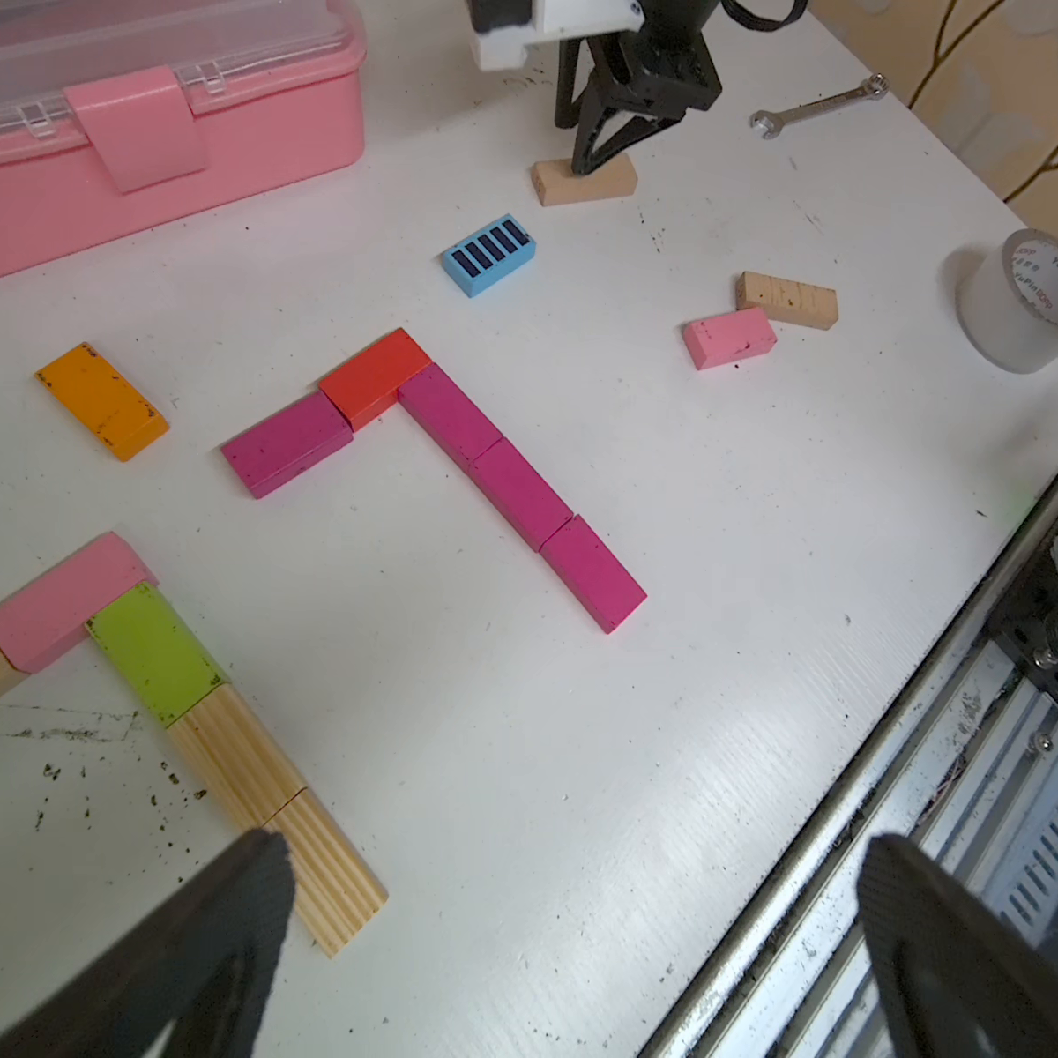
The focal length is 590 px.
How long is the lime green block located at column 154, row 651?
Options: 10.6 centimeters | 5.9 centimeters
Answer: 5.9 centimeters
Give me the depth of the wrench.
Options: 30.6 centimeters | 49.8 centimeters
Answer: 49.8 centimeters
Of the lime green block located at column 154, row 651 and the tape roll, which is a longer way from the camera?
Options: the lime green block | the tape roll
Answer: the tape roll
From where this photo was taken, how far away is the orange block located at column 78, row 376?
Options: 30.0 centimeters | 60.5 centimeters
Answer: 30.0 centimeters
